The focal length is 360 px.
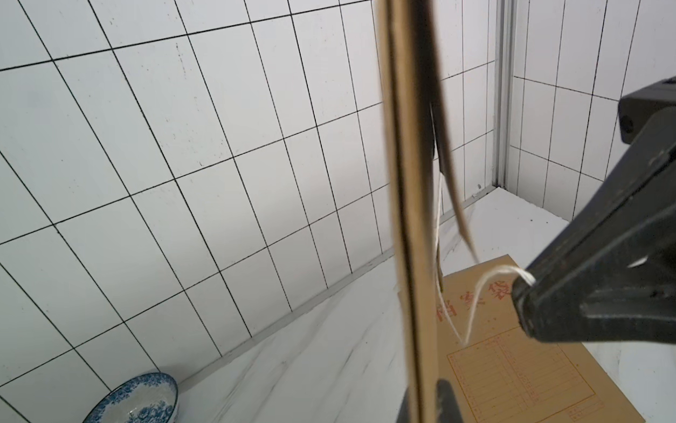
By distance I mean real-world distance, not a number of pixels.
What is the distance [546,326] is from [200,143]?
0.512 m

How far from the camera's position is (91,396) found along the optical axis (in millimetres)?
611

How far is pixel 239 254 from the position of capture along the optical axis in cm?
63.2

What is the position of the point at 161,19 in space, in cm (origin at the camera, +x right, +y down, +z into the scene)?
(-19.5, -20.8, 45.9)

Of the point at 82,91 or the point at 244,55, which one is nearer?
the point at 82,91

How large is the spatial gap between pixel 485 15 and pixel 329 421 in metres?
0.726

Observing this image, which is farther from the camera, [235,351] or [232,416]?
[235,351]

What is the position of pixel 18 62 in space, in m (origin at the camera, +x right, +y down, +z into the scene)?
(-0.307, -0.140, 0.429)

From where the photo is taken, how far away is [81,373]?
0.592 metres

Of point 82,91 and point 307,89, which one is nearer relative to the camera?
point 82,91

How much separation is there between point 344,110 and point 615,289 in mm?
549

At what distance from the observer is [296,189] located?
631 millimetres

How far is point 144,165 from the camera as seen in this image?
0.518 metres

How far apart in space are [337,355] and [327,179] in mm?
271

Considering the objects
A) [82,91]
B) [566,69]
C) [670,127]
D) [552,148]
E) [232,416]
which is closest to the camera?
[670,127]

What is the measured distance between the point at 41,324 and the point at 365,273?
454 millimetres

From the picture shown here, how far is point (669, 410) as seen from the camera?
40.9cm

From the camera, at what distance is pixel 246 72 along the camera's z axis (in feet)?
1.711

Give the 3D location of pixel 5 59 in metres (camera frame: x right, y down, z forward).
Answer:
(-0.315, -0.141, 0.425)

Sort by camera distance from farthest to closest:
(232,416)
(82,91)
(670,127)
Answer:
(232,416), (82,91), (670,127)

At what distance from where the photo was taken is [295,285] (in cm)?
71.0

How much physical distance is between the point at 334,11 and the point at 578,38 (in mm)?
449

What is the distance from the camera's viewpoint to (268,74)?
536 millimetres
